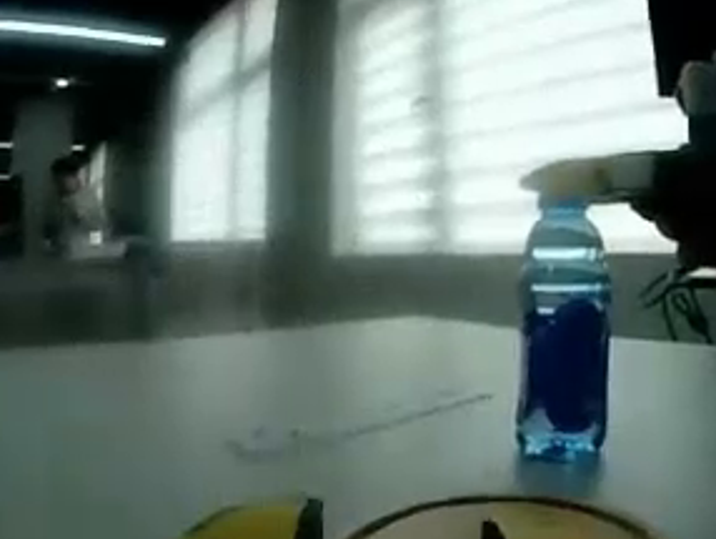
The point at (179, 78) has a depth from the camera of four hundred twenty-one centimetres.
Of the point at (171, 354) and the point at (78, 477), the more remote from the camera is the point at (171, 354).
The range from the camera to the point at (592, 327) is thirty-five centimetres.
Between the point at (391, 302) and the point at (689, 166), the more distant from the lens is the point at (391, 302).
